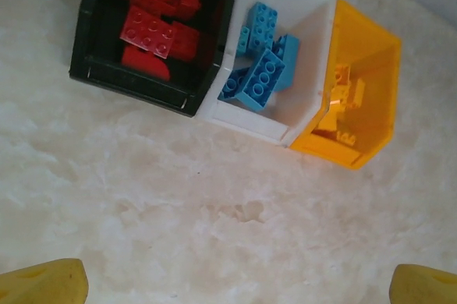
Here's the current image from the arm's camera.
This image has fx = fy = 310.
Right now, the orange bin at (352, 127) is 0.384 meters from the gripper tips.
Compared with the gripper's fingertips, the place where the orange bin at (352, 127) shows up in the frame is higher.
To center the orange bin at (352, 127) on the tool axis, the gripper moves 0.159 meters right and 0.069 meters down.
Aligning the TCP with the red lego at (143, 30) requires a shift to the left.
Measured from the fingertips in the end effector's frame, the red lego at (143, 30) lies 0.091 meters left, 0.060 meters up and 0.247 meters forward.
